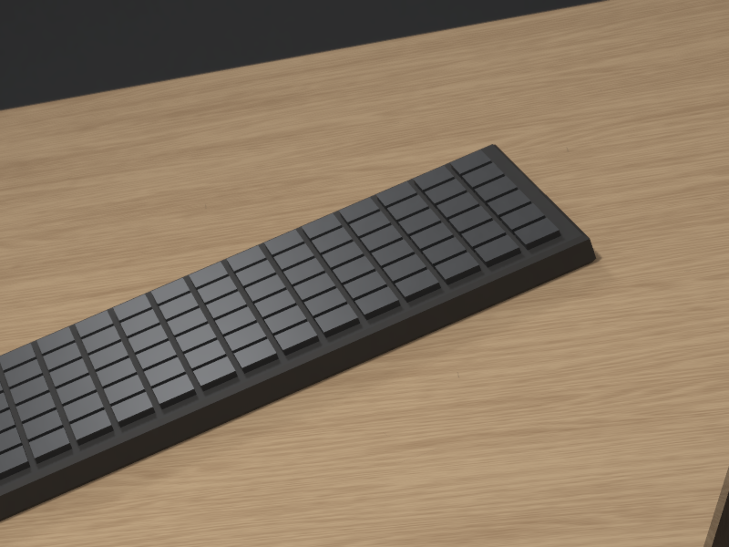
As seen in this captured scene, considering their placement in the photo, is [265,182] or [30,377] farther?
[265,182]

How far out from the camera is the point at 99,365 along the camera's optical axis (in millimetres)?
1146

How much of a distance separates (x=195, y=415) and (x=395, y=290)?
105 millimetres

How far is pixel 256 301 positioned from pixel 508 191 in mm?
124

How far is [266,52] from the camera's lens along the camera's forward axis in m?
3.412

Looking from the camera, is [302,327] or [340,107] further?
[340,107]

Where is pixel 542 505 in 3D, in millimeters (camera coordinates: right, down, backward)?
(66, 86, -961)

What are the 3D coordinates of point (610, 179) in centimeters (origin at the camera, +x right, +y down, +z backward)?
(11.2, -4.3, -118.3)

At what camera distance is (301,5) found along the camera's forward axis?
352.8cm

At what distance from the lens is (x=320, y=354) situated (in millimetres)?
1096

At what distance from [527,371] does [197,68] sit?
2.427m

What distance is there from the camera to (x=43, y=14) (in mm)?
3857

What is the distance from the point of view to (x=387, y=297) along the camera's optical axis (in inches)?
43.79

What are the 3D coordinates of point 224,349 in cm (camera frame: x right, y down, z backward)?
(-6.1, 3.3, -112.6)

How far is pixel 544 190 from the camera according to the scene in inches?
47.03

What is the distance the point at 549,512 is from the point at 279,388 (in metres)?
0.180

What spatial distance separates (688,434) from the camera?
0.971 meters

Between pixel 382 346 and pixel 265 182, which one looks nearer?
pixel 382 346

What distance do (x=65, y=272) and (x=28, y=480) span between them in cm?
22.7

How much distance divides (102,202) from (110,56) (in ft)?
7.445

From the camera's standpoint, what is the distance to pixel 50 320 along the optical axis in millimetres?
1246
